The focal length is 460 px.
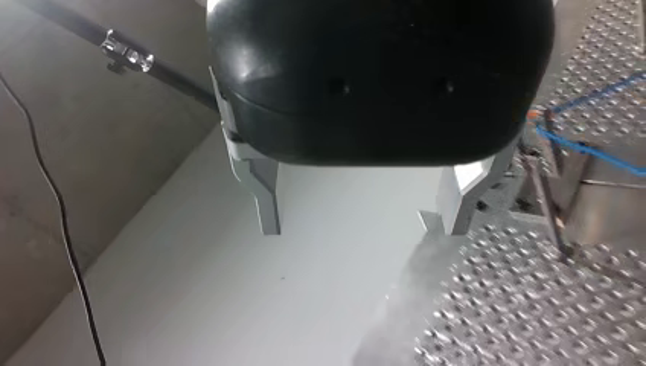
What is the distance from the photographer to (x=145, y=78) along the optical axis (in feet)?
7.872

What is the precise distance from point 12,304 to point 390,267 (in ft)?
5.937

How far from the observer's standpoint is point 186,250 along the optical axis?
201.9cm

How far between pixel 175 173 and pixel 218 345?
130.6cm

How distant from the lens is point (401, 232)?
1489mm

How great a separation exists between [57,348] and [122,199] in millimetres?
765

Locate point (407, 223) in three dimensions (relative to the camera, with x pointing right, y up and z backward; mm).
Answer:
(262, -97, -1504)

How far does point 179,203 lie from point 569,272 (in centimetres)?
216.4

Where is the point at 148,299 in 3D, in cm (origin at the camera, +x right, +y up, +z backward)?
(-73.4, -43.7, -191.5)

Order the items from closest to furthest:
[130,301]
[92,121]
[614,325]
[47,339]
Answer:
[614,325] → [130,301] → [47,339] → [92,121]

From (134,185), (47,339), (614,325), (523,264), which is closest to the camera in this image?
(614,325)

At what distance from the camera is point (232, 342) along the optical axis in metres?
1.533

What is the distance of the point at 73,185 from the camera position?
2.244 metres

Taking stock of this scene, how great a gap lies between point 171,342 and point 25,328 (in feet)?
3.267

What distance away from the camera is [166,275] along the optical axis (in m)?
1.965

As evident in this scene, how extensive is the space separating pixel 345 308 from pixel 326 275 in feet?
0.528

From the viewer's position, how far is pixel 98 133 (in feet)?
7.513

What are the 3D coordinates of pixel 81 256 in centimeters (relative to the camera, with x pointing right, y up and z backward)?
(-122.6, -31.7, -232.6)

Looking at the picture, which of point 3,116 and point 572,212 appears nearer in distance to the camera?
point 572,212

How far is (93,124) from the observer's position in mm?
2269

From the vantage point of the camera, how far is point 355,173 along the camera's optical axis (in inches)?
71.15

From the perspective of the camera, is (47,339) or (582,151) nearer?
(582,151)

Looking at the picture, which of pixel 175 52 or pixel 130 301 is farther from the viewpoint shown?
pixel 175 52
